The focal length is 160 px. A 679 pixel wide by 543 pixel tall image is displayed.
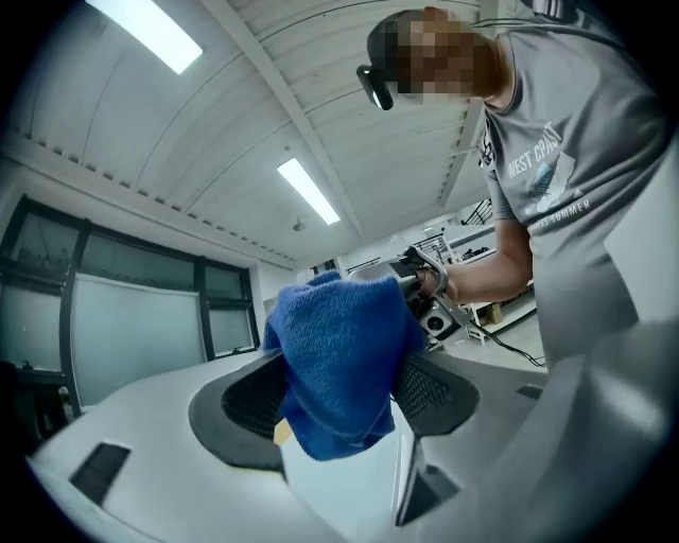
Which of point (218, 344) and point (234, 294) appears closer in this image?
point (218, 344)

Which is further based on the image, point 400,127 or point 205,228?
point 205,228

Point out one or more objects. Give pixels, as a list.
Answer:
- ribbed white ceiling (350, 94)

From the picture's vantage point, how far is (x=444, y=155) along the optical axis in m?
1.904

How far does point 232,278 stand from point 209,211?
4.524 ft

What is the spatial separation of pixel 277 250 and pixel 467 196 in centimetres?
439.8

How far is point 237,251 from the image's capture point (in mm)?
2427

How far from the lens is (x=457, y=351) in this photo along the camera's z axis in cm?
243.0

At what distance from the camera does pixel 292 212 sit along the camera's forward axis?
7.897ft

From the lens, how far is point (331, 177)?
171.7 centimetres

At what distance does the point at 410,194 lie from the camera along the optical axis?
2.751 metres

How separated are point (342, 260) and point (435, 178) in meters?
6.723

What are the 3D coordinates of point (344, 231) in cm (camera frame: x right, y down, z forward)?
(4.7, -86.4, 347.7)

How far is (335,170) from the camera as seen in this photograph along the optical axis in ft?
6.111

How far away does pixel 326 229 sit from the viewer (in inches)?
125.87

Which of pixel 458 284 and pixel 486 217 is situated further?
pixel 486 217

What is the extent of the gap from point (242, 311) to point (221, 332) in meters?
0.591

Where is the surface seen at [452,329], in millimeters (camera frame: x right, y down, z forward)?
(130, 69, 162)
